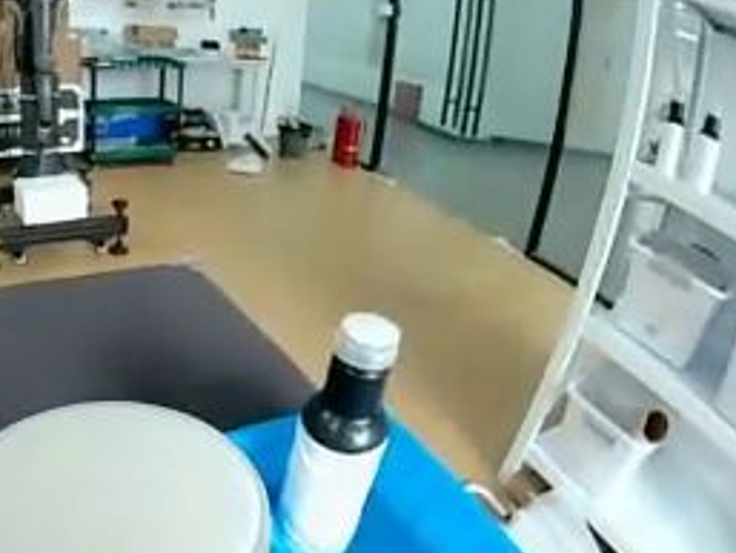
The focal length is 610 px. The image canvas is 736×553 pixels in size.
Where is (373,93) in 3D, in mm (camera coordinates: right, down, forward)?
(117, -1425, 4657)

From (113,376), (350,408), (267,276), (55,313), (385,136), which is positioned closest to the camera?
(350,408)

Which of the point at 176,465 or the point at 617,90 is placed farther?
the point at 617,90

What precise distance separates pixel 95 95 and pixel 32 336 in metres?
3.871

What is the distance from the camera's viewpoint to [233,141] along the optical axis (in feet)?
15.306

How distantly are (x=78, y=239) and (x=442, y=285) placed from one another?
70.13 inches

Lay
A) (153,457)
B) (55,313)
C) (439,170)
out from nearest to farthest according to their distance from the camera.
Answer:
(153,457), (55,313), (439,170)

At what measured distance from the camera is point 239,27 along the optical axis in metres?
4.691

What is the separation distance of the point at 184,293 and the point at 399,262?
2.503 meters

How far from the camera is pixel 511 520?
5.422ft

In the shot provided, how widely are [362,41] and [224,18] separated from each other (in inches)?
43.80

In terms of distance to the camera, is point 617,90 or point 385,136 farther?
point 385,136

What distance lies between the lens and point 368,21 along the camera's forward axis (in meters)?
4.542

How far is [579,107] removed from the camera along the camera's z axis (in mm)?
3394

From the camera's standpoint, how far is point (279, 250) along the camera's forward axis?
304.2 cm

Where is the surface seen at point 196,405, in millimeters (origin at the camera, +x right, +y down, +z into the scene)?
(-171, 130, 583)

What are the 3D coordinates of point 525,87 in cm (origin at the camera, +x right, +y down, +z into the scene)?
(107.1, -118.3, 366.2)

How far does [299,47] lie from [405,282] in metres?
3.011

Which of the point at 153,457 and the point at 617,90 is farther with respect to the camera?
the point at 617,90

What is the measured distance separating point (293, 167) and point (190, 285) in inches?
147.47

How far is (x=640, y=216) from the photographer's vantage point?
298.4cm

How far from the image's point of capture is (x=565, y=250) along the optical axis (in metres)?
3.676

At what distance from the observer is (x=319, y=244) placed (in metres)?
3.224
